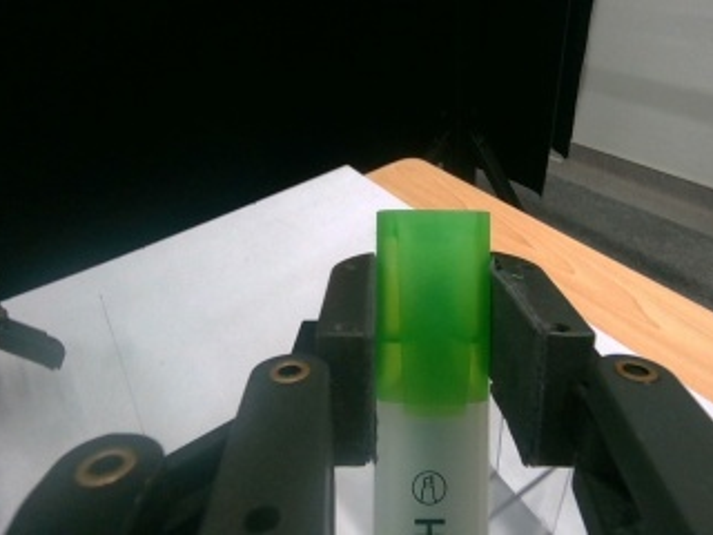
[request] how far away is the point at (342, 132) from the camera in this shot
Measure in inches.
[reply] 46 in
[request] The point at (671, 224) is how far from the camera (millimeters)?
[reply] 1459 mm
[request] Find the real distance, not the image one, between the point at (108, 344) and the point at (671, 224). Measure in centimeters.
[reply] 161 cm
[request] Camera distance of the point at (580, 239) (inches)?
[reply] 58 in
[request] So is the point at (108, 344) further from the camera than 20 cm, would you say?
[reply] yes
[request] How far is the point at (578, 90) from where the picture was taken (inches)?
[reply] 65 in
